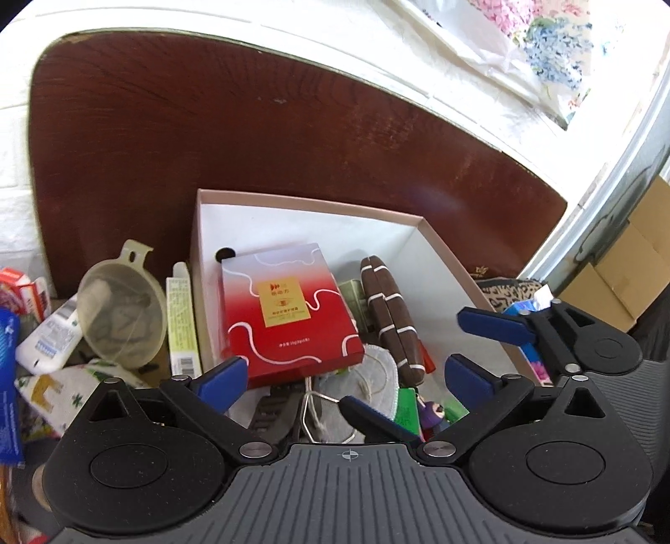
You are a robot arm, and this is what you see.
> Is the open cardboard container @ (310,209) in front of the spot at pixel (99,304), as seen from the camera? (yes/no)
No
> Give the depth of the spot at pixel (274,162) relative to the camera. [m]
0.250 meters
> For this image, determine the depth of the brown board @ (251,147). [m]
0.231 meters
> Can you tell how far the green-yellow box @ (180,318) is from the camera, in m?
0.206 meters
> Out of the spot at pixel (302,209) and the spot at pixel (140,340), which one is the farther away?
The spot at pixel (302,209)
